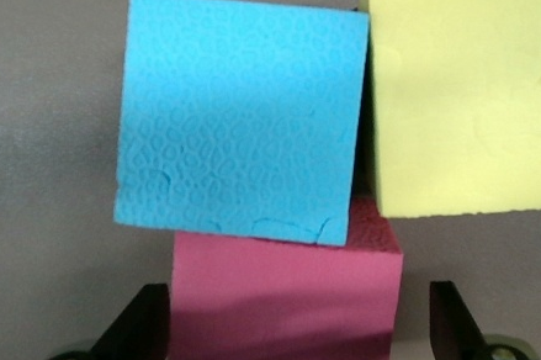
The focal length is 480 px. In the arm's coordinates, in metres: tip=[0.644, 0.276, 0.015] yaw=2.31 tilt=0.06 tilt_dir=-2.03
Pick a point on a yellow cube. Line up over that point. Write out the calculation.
Yellow cube: at (488, 86)
Spot straight below the gripper: (300, 291)
Gap right in the image ~ 0.051 m
Gap up in the image ~ 0.070 m
Image right, in the arm's axes = (cos(yaw), sin(yaw)) = (cos(2.31), sin(2.31)) = (-0.674, 0.739)
Image up, in the arm's axes = (-sin(yaw), cos(yaw)) = (-0.739, -0.674)
Move = gap right * image right + gap up * image up = 0.051 * (-0.674, 0.739) + 0.070 * (-0.739, -0.674) = (-0.086, -0.009) m
Goal = tip + move = (0.644, 0.276) + (-0.086, -0.009) = (0.558, 0.267) m
Length of the move = sqrt((-0.086)**2 + (-0.009)**2) = 0.086 m
Lined up to begin with (within 0.02 m)? 0.086 >= 0.02, so no
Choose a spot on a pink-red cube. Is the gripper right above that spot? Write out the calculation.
Pink-red cube: at (287, 319)
Spot straight below the gripper: (300, 291)
Gap right in the image ~ 0.001 m
Gap up in the image ~ 0.011 m (measured in the arm's xy plane; from this camera angle, the point appears below the landing spot)
Image right, in the arm's axes = (cos(yaw), sin(yaw)) = (cos(2.31), sin(2.31)) = (-0.674, 0.739)
Image up, in the arm's axes = (-sin(yaw), cos(yaw)) = (-0.739, -0.674)
Move = gap right * image right + gap up * image up = 0.001 * (-0.674, 0.739) + 0.011 * (-0.739, -0.674) = (-0.009, -0.007) m
Goal = tip + move = (0.644, 0.276) + (-0.009, -0.007) = (0.635, 0.269) m
Length of the move = sqrt((-0.009)**2 + (-0.007)**2) = 0.011 m
Lined up (within 0.02 m)? 0.011 < 0.02, so yes
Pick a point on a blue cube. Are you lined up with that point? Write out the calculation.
Blue cube: at (242, 116)
Spot straight below the gripper: (300, 291)
Gap right in the image ~ -0.009 m
Gap up in the image ~ 0.063 m
Image right, in the arm's axes = (cos(yaw), sin(yaw)) = (cos(2.31), sin(2.31)) = (-0.674, 0.739)
Image up, in the arm's axes = (-sin(yaw), cos(yaw)) = (-0.739, -0.674)
Move = gap right * image right + gap up * image up = -0.009 * (-0.674, 0.739) + 0.063 * (-0.739, -0.674) = (-0.040, -0.049) m
Goal = tip + move = (0.644, 0.276) + (-0.040, -0.049) = (0.604, 0.227) m
Length of the move = sqrt((-0.040)**2 + (-0.049)**2) = 0.063 m
Lined up (within 0.02 m)? 0.063 >= 0.02, so no
